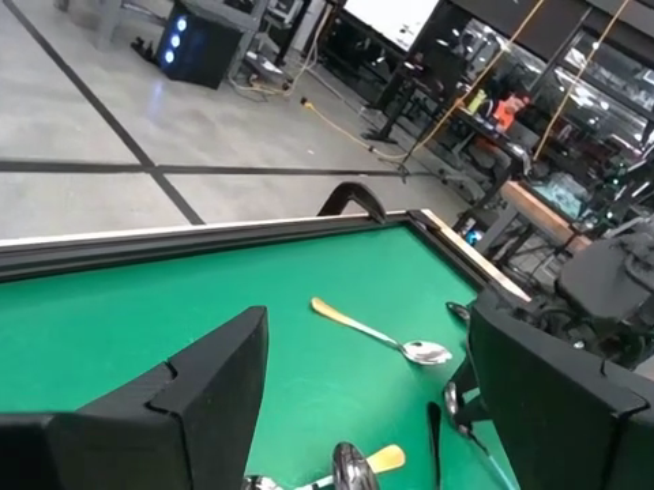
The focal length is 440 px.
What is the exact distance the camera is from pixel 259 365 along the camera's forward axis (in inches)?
3.73

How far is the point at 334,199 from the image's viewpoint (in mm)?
739

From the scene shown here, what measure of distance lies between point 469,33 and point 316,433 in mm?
5066

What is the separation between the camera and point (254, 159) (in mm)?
2726

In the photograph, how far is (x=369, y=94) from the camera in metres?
5.371

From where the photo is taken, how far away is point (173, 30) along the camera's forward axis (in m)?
2.933

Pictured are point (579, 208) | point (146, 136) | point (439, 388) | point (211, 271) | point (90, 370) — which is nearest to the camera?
point (90, 370)

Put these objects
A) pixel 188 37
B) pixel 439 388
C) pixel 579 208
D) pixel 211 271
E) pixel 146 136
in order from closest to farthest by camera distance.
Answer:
pixel 211 271 → pixel 439 388 → pixel 579 208 → pixel 146 136 → pixel 188 37

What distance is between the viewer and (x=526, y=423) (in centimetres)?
8.0

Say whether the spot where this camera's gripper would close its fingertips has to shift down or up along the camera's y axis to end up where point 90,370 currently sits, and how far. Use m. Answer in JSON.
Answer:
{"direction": "down", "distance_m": 0.062}

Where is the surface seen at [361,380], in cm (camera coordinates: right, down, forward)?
(3.3, 12.9, 41.8)

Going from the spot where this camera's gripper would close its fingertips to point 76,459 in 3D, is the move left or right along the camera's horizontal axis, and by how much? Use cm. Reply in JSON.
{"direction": "left", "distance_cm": 3.2}

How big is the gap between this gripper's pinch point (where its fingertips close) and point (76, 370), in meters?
0.251

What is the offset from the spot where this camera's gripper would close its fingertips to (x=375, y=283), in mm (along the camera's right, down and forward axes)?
(53, 31, 469)

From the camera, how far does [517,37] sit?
14.448 ft

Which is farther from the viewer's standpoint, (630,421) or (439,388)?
(439,388)

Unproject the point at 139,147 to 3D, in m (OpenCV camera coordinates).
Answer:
(-0.916, -0.477, 2.159)

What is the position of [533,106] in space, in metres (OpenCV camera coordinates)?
(1.892, -1.268, 4.026)

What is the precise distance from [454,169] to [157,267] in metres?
4.530

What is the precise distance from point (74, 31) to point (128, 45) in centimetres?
37.5

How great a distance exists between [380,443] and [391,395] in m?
0.061

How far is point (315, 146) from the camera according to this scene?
137.54 inches

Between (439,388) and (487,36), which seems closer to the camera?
(439,388)

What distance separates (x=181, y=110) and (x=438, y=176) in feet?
9.236

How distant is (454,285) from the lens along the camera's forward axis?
27.87 inches

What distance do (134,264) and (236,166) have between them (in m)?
2.234

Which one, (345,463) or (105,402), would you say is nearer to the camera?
(105,402)
